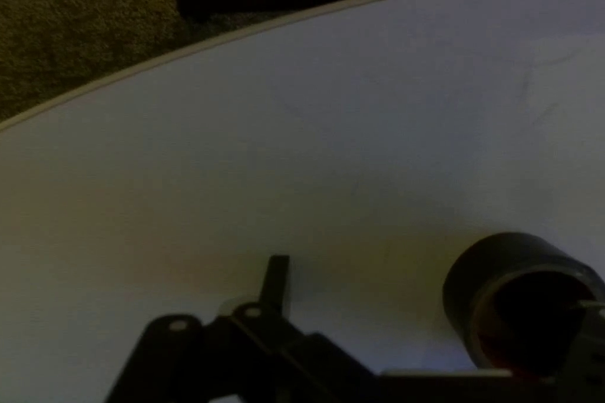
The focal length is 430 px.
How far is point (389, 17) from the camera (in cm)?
14.0
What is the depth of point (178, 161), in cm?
15.2
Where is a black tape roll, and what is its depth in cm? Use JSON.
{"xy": [518, 286], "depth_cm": 14.6}
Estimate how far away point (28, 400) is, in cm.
17.6
